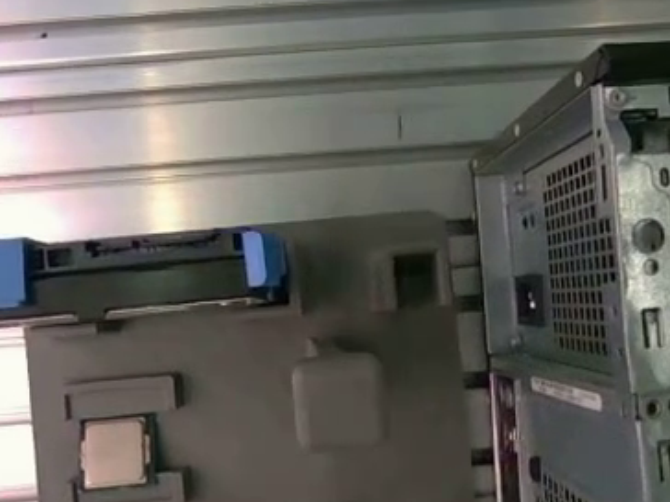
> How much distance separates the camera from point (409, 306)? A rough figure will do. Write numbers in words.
thirty-seven centimetres
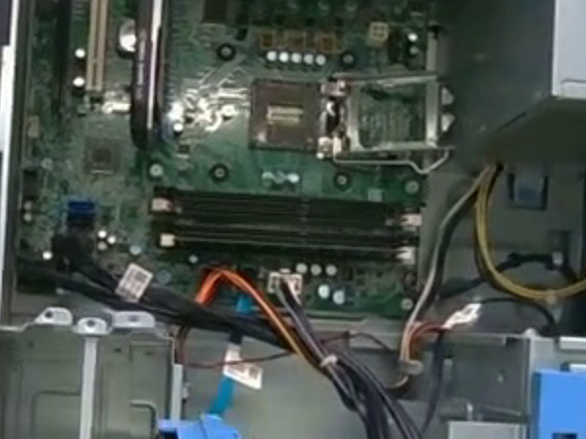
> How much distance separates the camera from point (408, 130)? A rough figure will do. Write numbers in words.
fifty centimetres
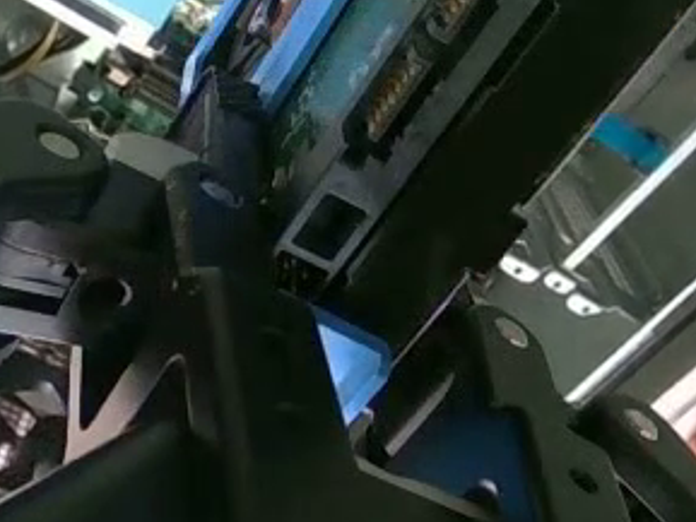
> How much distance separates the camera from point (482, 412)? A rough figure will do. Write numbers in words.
eleven centimetres
